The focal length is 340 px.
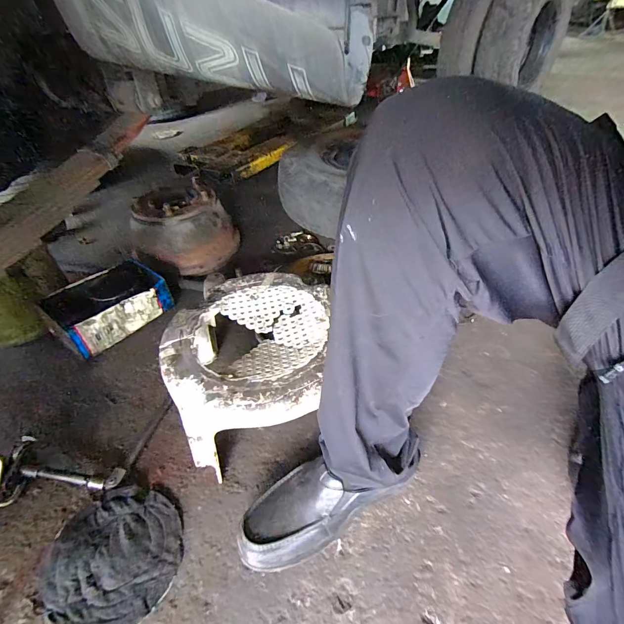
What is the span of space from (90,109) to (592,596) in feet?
3.389

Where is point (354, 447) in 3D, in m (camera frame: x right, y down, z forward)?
(0.049, 0.159, 0.402)

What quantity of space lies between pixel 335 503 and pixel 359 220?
397 mm

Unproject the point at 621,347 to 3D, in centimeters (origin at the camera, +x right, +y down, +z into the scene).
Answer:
(25.5, 3.0, 28.3)

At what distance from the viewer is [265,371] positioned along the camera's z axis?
20.38 inches

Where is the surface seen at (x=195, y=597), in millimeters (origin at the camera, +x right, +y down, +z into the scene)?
(-158, 388, 467)

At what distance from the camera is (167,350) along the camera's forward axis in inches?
21.85

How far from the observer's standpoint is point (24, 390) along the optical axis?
0.730 metres

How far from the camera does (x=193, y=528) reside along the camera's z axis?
53.4 centimetres

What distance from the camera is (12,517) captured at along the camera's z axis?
21.52 inches

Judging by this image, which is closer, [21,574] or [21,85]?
[21,574]

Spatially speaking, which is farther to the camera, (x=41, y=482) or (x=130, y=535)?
(x=41, y=482)

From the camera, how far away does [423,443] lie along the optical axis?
0.623 meters

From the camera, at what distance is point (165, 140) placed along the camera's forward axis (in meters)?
2.314

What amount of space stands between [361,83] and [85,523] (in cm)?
74.8

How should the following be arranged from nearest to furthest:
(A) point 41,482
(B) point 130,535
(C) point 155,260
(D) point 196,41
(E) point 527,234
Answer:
1. (E) point 527,234
2. (D) point 196,41
3. (B) point 130,535
4. (A) point 41,482
5. (C) point 155,260

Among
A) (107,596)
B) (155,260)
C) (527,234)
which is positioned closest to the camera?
(527,234)

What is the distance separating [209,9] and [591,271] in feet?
1.475

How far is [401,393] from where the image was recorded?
0.385 m

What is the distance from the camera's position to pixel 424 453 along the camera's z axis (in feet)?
1.987

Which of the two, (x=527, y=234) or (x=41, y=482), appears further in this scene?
(x=41, y=482)

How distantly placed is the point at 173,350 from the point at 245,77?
0.404 meters

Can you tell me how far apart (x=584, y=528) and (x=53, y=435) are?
0.817 m
